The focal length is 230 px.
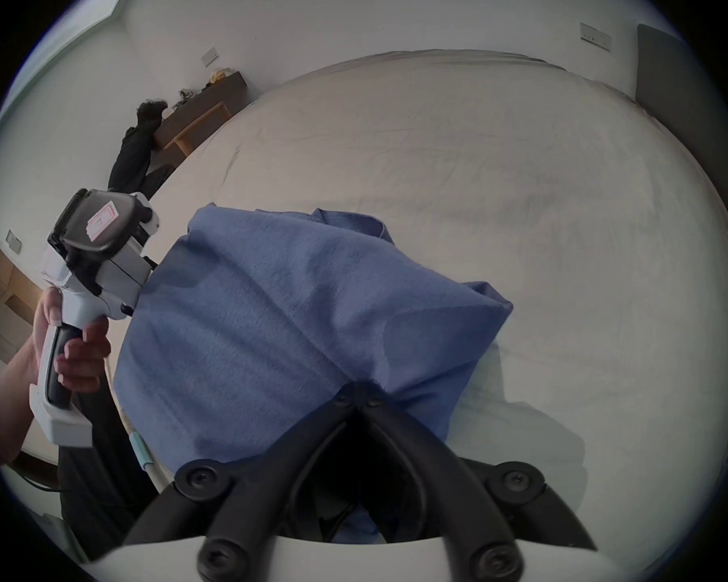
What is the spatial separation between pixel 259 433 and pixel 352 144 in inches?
11.62

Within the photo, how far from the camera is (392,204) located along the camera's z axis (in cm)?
17.1

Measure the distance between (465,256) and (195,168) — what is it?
70.9 centimetres

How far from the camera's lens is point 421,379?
0.328 ft

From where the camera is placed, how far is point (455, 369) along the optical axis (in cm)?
10.3

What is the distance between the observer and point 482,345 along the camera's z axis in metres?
0.102

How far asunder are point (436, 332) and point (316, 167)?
0.224 m

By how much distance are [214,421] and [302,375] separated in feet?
0.241

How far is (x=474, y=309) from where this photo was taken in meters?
0.097

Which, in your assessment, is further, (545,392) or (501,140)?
(501,140)

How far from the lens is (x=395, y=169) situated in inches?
7.56

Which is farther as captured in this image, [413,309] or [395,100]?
[395,100]

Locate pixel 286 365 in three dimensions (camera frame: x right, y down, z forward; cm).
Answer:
(-4.7, 4.6, 13.0)

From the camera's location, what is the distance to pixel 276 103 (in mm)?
556

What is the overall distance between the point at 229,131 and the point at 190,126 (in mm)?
577

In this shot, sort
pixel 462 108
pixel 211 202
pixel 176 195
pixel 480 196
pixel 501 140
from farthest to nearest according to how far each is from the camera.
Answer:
pixel 176 195 → pixel 211 202 → pixel 462 108 → pixel 501 140 → pixel 480 196

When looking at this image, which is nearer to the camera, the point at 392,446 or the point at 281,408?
the point at 392,446

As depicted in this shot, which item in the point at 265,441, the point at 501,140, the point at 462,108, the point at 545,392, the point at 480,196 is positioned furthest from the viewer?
the point at 462,108

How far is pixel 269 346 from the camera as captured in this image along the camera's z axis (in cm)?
13.6

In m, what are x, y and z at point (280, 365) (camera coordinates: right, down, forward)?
(-0.051, 0.046, 0.130)

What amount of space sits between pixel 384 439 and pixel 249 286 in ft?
0.453

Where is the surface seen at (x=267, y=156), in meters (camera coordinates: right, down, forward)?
(-0.154, -0.214, 0.301)

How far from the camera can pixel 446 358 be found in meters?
0.101
